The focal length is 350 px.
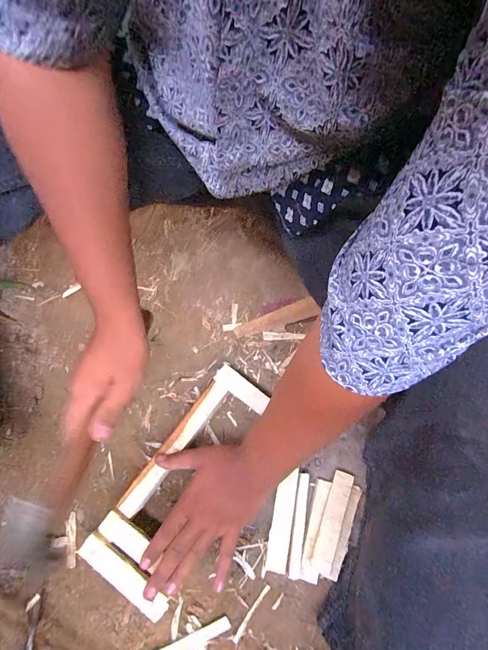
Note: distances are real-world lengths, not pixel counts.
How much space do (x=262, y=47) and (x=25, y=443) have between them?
561 mm

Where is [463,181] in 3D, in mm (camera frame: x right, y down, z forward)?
(92, -61, 146)

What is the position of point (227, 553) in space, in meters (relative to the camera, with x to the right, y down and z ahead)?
(-0.020, 0.276, 0.409)

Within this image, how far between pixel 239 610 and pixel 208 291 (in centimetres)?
45.2

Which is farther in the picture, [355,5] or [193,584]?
[193,584]

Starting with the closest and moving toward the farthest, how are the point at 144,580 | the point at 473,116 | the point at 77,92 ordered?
the point at 473,116
the point at 77,92
the point at 144,580

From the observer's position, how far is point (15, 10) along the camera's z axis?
9.04 inches

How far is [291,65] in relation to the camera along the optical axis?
0.232 m

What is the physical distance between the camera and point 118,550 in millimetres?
414

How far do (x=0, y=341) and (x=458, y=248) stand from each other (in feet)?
2.030

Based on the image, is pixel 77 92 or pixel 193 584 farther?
pixel 193 584

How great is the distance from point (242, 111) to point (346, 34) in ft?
0.296

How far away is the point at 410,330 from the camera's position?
7.66 inches

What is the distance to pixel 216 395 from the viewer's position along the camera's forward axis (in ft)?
1.600

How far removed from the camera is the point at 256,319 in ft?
1.850

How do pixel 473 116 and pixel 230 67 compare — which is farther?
pixel 230 67

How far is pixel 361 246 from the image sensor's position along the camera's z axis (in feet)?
0.676

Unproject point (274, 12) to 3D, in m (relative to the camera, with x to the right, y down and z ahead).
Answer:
(0.018, -0.180, 0.205)

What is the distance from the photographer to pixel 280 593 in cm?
44.1

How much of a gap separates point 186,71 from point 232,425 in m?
0.422

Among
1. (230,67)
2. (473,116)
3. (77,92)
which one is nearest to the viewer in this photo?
(473,116)

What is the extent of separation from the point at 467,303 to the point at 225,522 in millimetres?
373

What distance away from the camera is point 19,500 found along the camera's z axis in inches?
19.29
